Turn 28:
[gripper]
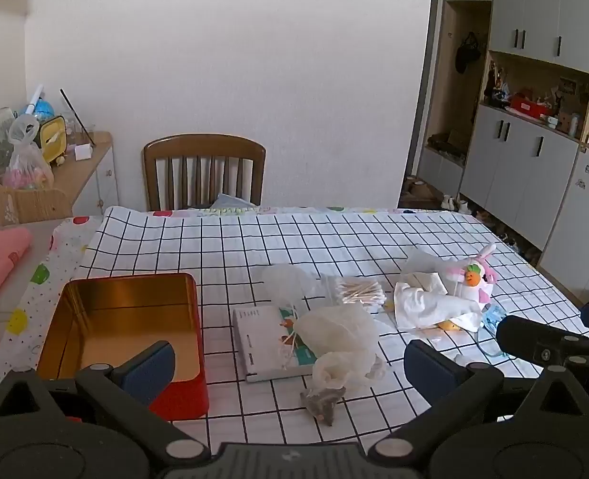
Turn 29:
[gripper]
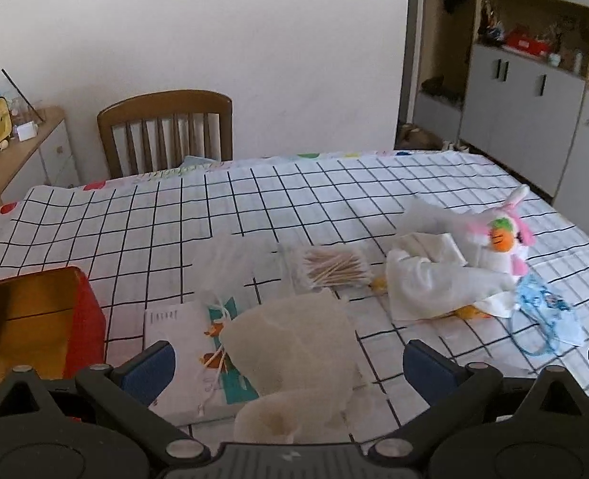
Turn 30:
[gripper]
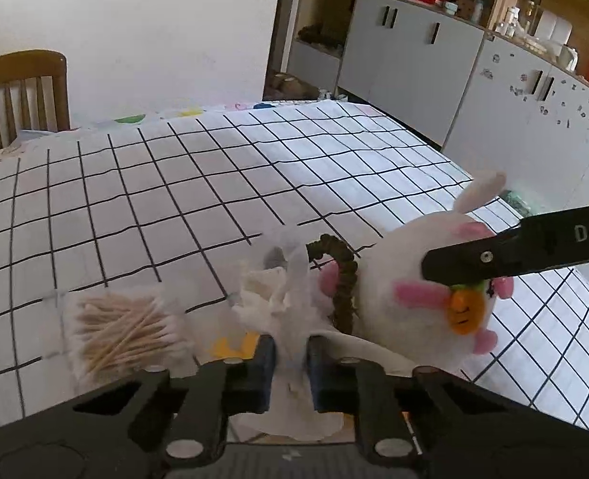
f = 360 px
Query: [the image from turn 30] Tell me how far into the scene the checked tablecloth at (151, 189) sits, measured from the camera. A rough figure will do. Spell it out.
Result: Thirty-one centimetres
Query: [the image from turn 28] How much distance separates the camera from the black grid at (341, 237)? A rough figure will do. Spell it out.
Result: Seventy centimetres
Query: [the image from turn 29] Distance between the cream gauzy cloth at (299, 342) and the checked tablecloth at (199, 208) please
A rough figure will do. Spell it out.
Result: Thirty-one centimetres
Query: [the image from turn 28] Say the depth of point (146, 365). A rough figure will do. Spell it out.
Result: Eleven centimetres
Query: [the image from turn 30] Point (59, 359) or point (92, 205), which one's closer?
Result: Point (59, 359)
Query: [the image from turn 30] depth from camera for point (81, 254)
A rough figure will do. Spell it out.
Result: Twenty-four centimetres
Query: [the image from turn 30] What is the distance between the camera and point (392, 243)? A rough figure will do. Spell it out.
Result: Eighteen centimetres
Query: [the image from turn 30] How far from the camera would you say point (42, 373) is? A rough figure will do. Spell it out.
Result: Sixteen centimetres
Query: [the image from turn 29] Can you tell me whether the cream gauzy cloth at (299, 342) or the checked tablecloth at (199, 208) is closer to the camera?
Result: The cream gauzy cloth
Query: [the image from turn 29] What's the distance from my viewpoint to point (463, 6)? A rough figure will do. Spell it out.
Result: Two hundred twenty-seven centimetres
